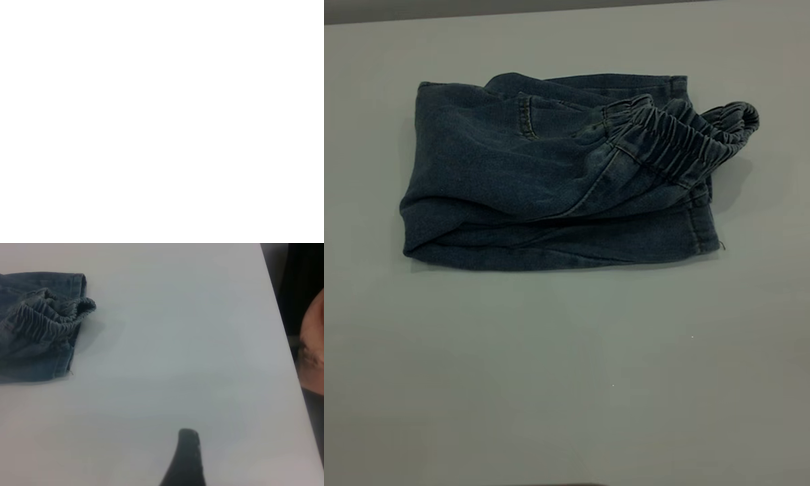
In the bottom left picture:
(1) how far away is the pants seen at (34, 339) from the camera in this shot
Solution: 43.6 cm
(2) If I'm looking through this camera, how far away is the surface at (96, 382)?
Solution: 46.0 cm
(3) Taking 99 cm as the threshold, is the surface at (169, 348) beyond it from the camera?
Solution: nope
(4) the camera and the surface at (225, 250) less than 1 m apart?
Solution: yep
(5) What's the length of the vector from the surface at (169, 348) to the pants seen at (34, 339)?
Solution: 19.7 cm
